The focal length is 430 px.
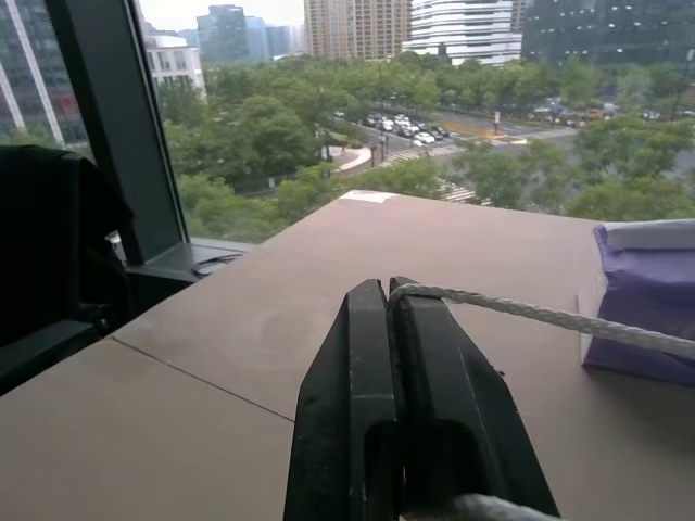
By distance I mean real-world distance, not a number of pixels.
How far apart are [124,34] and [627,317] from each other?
1.21m

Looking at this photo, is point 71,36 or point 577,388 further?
point 71,36

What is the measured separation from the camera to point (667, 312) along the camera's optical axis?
295 mm

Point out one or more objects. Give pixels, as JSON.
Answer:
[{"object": "white cord", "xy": [565, 319]}]

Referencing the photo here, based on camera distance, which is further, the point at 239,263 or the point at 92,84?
the point at 92,84

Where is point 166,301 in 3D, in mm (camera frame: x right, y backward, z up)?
(-192, -457, -41)

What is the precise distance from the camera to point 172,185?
1215mm

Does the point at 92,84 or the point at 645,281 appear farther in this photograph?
the point at 92,84

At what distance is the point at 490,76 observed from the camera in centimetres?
88.1

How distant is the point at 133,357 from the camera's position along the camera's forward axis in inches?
14.42

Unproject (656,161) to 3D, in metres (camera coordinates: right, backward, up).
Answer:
(0.592, -0.816, 0.195)

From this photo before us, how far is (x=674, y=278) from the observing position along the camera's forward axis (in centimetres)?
28.2

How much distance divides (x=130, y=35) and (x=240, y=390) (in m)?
1.09

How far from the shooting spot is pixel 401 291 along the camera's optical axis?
3.33 inches

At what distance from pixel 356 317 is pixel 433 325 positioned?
0.01 metres

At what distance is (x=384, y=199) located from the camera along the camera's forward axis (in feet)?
2.33

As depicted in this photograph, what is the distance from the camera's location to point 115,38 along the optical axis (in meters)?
1.03
